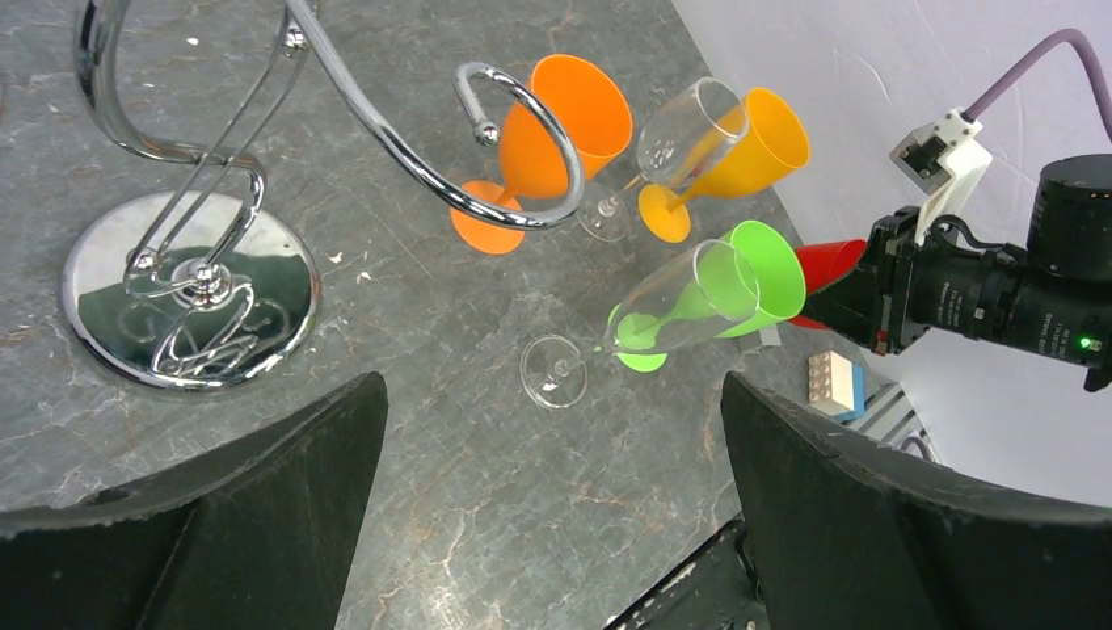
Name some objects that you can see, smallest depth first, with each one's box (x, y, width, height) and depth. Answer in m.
1. chrome metal rack: [60, 0, 525, 391], 0.352 m
2. clear wine glass: [576, 77, 171, 165], 0.453 m
3. yellow plastic goblet: [639, 88, 171, 155], 0.559 m

